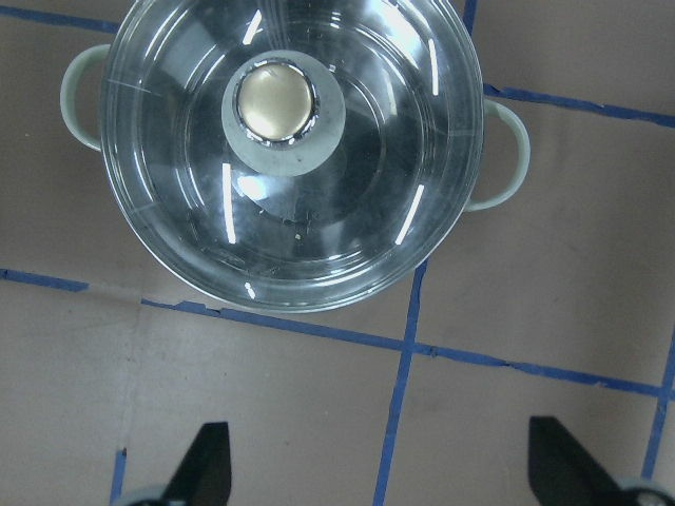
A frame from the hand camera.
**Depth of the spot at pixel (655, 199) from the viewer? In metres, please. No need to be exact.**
The estimated depth of the spot at pixel (655, 199) from the camera is 0.44 metres.

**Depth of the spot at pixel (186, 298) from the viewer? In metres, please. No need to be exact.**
The estimated depth of the spot at pixel (186, 298) from the camera is 0.45 metres.

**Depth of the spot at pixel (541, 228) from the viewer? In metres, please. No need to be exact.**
The estimated depth of the spot at pixel (541, 228) from the camera is 0.44 metres.

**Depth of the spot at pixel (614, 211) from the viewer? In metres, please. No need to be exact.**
The estimated depth of the spot at pixel (614, 211) from the camera is 0.44 metres.

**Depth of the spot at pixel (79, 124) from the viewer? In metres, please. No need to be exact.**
The estimated depth of the spot at pixel (79, 124) from the camera is 0.32 metres.

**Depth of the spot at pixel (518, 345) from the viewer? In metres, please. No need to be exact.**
The estimated depth of the spot at pixel (518, 345) from the camera is 0.45 metres.

